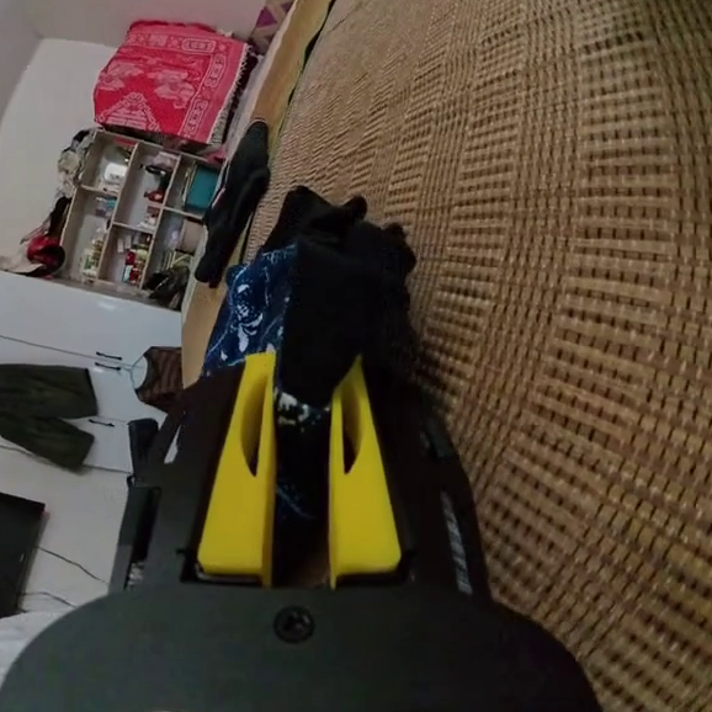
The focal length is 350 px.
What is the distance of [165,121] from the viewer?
1.874 m

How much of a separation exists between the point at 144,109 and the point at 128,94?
20.1cm

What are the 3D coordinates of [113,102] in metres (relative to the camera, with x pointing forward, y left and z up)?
(1.723, 1.679, 1.862)

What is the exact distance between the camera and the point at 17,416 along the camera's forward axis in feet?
5.825

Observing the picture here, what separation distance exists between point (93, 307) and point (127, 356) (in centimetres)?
43.1

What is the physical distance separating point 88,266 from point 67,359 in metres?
0.795

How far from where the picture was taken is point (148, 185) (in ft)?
7.430

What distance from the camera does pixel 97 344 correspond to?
78.99 inches

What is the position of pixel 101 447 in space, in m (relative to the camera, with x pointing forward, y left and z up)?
(2.184, 1.946, -0.725)

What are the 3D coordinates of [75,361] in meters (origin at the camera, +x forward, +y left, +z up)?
(1.955, 1.966, -0.041)

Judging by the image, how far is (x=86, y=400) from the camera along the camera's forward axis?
202.9cm

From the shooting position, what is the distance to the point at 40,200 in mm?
1933

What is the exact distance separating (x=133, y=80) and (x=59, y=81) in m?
1.034

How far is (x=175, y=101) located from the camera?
1.834 meters

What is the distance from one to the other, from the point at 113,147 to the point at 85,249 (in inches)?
34.65

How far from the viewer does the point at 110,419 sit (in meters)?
2.177

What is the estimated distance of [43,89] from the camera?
166.3 centimetres
